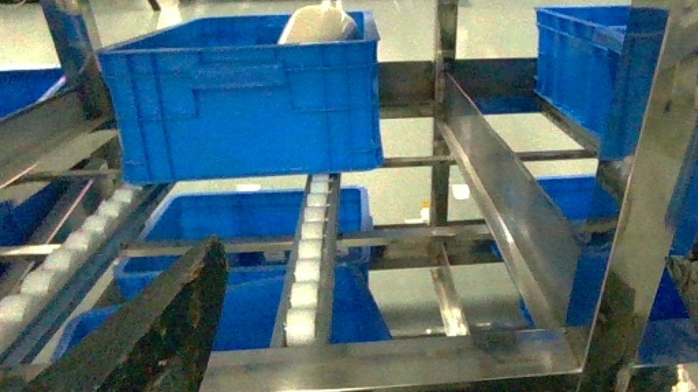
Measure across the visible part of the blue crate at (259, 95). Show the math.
Actual span ≈ 30.3 cm
Edge pixels: (114, 104), (378, 88)
Apparent span = sqrt((378 - 114)^2 + (104 - 88)^2) = 264 px
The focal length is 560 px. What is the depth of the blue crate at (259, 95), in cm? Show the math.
Distance = focal length * actual span / apparent span = 560 * 30.3 / 264 = 64.3 cm
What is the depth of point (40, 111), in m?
0.870
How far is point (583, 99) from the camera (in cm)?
87.9
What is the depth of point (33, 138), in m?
0.850
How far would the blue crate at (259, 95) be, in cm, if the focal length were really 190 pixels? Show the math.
Distance = focal length * actual span / apparent span = 190 * 30.3 / 264 = 21.8 cm
